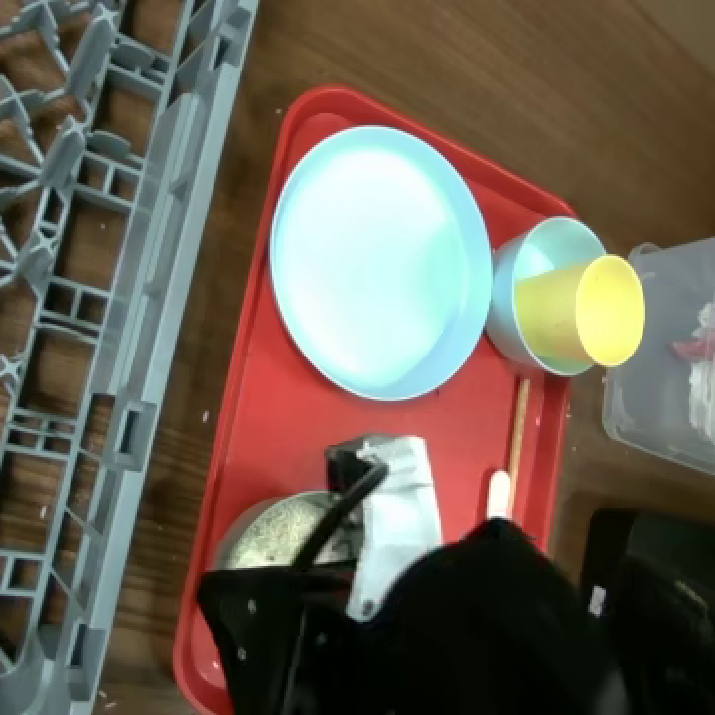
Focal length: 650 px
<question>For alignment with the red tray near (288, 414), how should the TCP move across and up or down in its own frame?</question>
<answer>Left by 9 mm, down by 146 mm</answer>
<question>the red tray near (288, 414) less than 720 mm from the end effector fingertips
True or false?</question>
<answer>True</answer>
